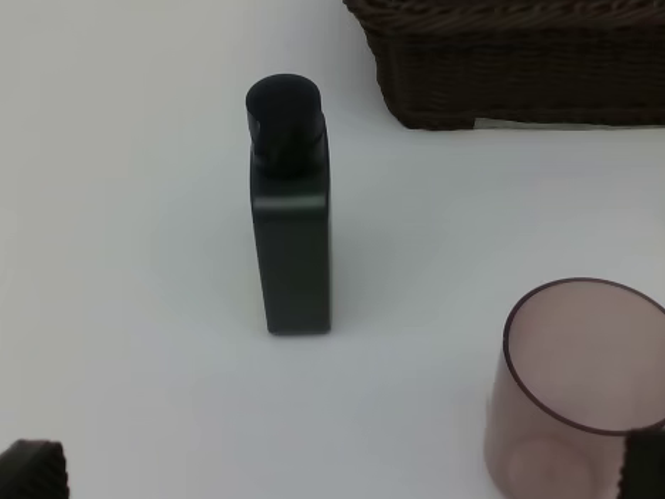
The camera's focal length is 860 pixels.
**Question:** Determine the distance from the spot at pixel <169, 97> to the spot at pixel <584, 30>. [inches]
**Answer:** 10.2 inches

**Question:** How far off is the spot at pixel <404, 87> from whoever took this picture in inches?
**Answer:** 19.6 inches

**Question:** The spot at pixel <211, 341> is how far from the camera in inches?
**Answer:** 17.1 inches

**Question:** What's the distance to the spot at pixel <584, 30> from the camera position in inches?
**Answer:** 18.0 inches

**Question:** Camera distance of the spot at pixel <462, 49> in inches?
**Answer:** 18.5 inches

